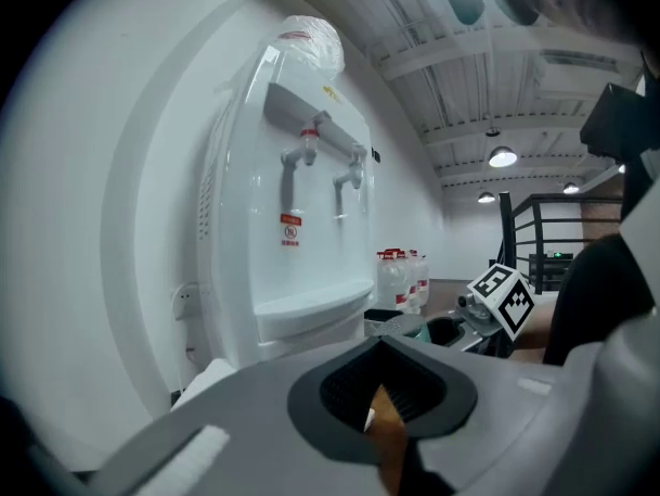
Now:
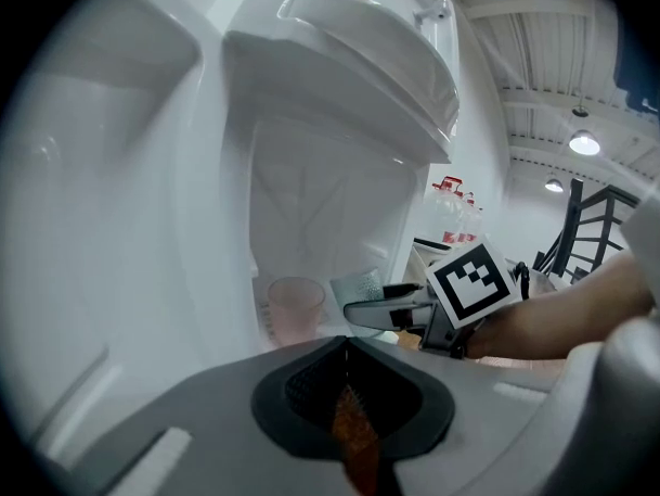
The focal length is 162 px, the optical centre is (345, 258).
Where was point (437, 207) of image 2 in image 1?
[384, 277]
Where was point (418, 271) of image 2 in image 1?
hidden
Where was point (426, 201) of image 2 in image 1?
[373, 272]
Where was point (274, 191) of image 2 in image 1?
hidden
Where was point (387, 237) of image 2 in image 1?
hidden
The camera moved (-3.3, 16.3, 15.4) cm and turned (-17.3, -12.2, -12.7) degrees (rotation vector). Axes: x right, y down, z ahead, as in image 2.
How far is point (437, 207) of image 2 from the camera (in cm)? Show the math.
In image 1: (384, 277)
Lens distortion: too large to triangulate
Depth by eye ≈ 76.7 cm
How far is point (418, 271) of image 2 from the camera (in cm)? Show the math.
In image 1: hidden, so can't triangulate
Depth by eye ≈ 59.4 cm
